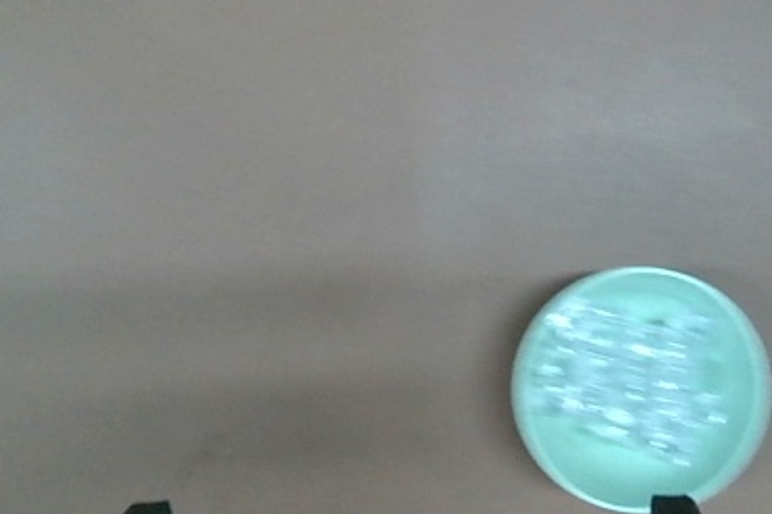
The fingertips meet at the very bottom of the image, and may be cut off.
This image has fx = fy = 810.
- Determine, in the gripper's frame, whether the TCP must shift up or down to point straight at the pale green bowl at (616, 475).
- down
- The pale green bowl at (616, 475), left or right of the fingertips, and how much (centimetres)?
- 9.9 centimetres right
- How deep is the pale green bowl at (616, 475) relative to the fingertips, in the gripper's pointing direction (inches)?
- approximately 11.0 inches
